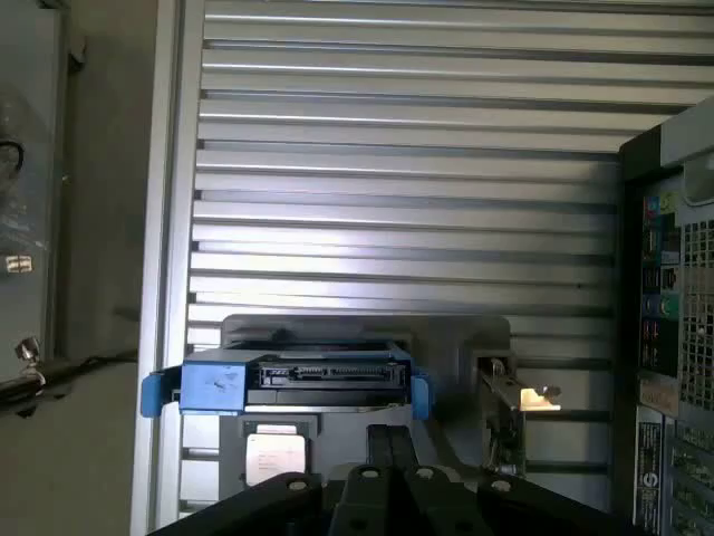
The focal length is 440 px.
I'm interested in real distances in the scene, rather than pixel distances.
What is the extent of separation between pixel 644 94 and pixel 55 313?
4.192 feet

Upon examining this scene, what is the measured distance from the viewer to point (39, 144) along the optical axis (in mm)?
1077

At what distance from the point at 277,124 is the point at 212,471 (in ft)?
0.889

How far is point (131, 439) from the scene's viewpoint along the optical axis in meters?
1.167

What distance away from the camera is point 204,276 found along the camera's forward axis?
340 mm

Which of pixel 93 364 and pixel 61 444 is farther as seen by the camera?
pixel 61 444

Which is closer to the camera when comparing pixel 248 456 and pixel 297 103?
pixel 248 456

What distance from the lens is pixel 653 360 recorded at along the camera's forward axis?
0.296 metres

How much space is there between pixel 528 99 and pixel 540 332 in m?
0.179

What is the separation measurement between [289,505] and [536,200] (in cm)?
30.4

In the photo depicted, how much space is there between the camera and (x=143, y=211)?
1180 millimetres

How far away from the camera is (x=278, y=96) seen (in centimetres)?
34.4

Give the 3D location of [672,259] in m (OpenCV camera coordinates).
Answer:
(0.205, -0.009, 0.282)

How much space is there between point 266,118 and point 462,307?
21.2 centimetres

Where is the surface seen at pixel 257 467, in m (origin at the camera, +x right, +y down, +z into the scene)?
(-0.070, 0.137, 0.308)

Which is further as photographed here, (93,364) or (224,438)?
(93,364)

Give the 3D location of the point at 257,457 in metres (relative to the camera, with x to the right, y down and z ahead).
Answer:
(-0.070, 0.130, 0.308)

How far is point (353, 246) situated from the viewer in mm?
337

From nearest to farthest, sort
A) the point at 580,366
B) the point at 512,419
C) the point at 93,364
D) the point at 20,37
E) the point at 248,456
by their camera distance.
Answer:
the point at 512,419 < the point at 248,456 < the point at 580,366 < the point at 93,364 < the point at 20,37

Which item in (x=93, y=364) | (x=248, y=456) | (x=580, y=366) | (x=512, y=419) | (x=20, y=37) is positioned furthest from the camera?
(x=20, y=37)

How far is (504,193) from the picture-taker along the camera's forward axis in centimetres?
33.5

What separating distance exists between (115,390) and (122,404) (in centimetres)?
4.3

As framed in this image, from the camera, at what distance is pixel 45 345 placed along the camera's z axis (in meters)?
1.060
